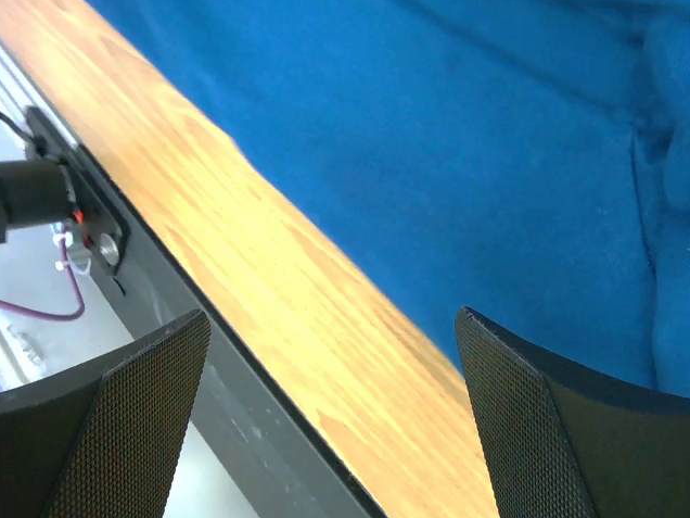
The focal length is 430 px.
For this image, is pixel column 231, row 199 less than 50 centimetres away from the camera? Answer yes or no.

Yes.

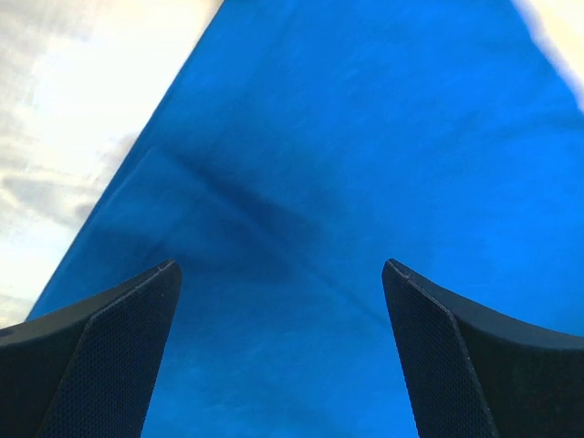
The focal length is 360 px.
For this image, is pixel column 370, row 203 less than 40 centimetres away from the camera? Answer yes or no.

Yes.

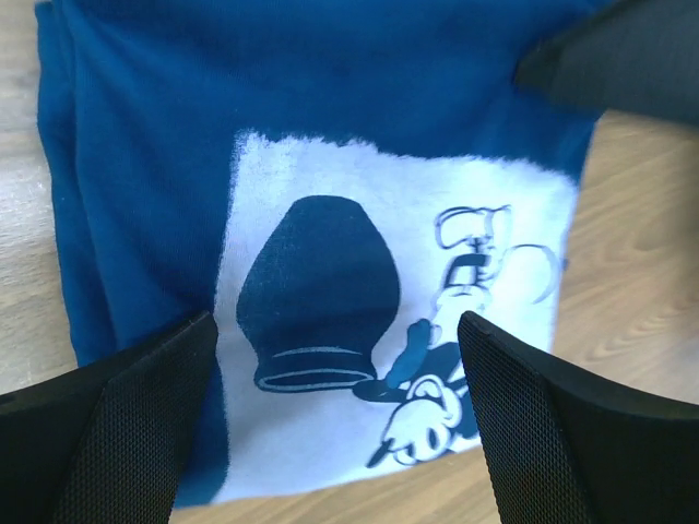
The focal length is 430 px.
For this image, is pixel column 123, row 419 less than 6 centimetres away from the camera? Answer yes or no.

No.

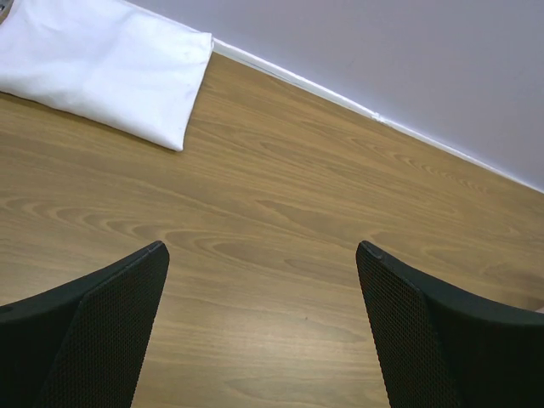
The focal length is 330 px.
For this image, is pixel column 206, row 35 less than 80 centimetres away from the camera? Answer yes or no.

Yes.

